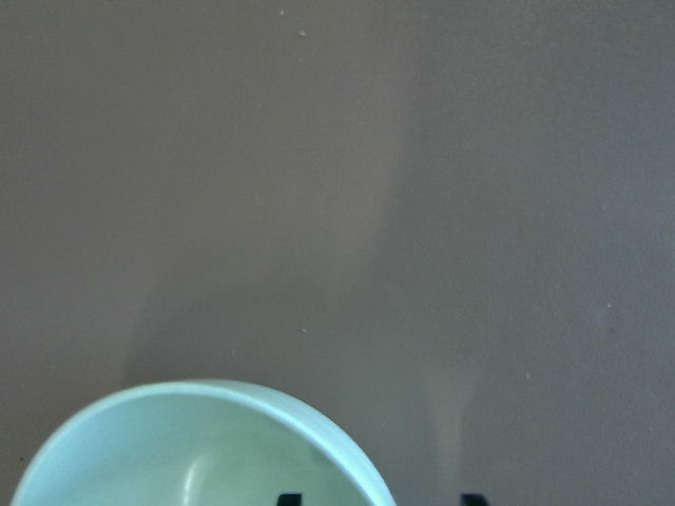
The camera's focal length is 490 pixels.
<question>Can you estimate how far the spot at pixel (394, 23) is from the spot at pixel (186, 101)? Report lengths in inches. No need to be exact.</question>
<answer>Straight line: 3 in.</answer>
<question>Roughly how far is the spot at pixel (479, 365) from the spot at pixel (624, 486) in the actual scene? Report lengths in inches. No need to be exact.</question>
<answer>Looks like 2 in.</answer>
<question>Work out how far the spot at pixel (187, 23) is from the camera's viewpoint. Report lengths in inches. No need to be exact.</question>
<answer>Around 8 in.</answer>
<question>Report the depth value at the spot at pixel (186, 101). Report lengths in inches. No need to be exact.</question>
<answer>Approximately 8 in.</answer>
